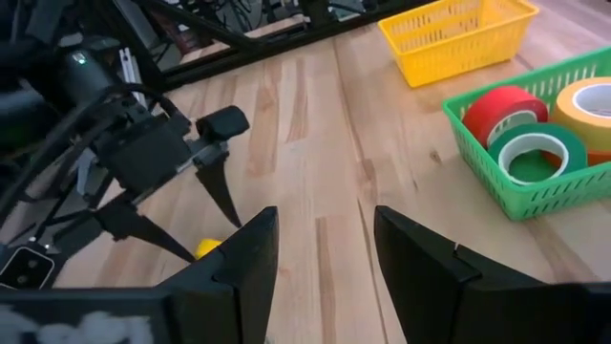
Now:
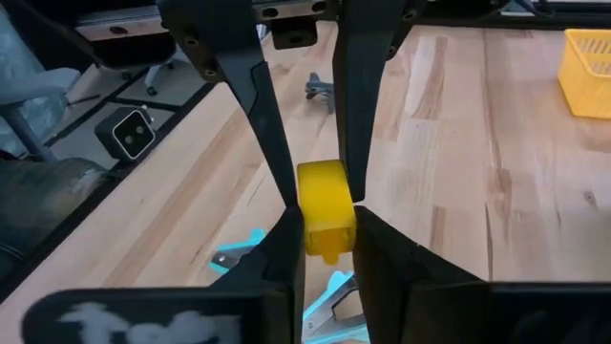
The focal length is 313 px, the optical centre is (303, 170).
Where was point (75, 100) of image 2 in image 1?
[10, 239]
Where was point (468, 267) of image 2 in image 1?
[352, 263]
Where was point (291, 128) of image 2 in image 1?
[184, 197]
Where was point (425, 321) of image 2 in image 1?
on the gripper
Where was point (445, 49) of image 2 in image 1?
[304, 67]
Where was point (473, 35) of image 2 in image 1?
[325, 46]
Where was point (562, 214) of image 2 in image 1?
[417, 180]
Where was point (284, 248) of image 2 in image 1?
on the gripper
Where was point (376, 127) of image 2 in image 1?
[257, 165]
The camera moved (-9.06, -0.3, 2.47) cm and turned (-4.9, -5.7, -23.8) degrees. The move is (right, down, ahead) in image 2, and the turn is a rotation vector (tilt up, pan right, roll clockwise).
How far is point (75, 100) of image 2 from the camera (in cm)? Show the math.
Same point in image 1: (10, 239)
Lens distortion: small
With the camera's turn undone = (10, 239) rotated by (4.9, 5.7, 23.8) degrees = (65, 100)
Parallax in x = 65 - 75 = -10 px
Pixels from centre = 65 - 303 = -238 px
Depth = (focal length * move right - pixels from centre * move ahead) / parallax = (313 * (-9.06) - (-238) * 2.47) / (-10) = (-2835.78 - (-587.86)) / (-10) = -2247.92 / (-10) = 224.8 cm
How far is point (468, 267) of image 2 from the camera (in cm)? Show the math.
Same point in image 1: (352, 263)
Lens distortion: small
With the camera's turn undone = (352, 263) rotated by (4.9, 5.7, 23.8) degrees = (346, 254)
Parallax in x = 346 - 468 = -122 px
Pixels from centre = 346 - 303 = 43 px
Depth = (focal length * move right - pixels from centre * move ahead) / parallax = (313 * (-9.06) - 43 * 2.47) / (-122) = (-2835.78 - 106.21) / (-122) = -2941.99 / (-122) = 24.1 cm
